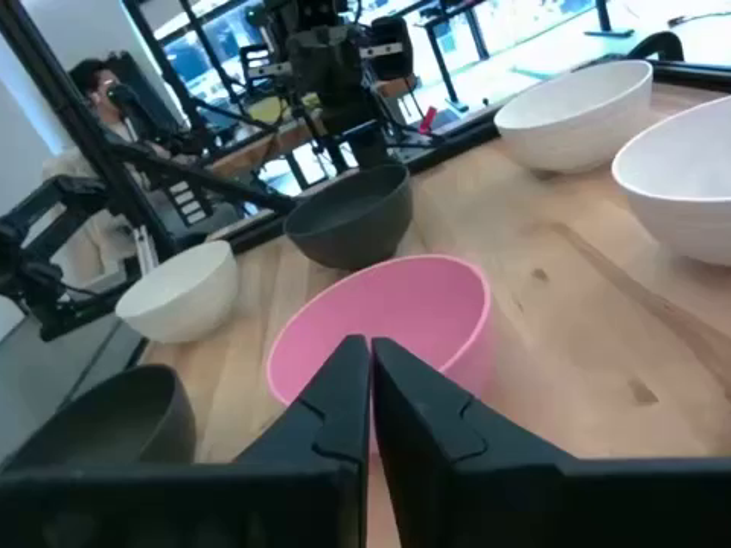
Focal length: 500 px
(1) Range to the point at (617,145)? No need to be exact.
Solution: It's about 490 millimetres away.
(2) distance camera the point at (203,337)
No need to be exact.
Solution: I'd say 571 millimetres.
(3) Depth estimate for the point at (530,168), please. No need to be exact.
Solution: Depth: 589 millimetres.
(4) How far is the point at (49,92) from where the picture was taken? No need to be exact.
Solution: The camera is 647 millimetres from the point at (49,92).
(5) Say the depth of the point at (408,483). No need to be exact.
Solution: Close to 76 millimetres.
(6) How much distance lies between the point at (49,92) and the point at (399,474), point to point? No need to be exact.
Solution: Estimated: 771 millimetres.
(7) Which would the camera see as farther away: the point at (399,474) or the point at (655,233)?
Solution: The point at (655,233) is further away.
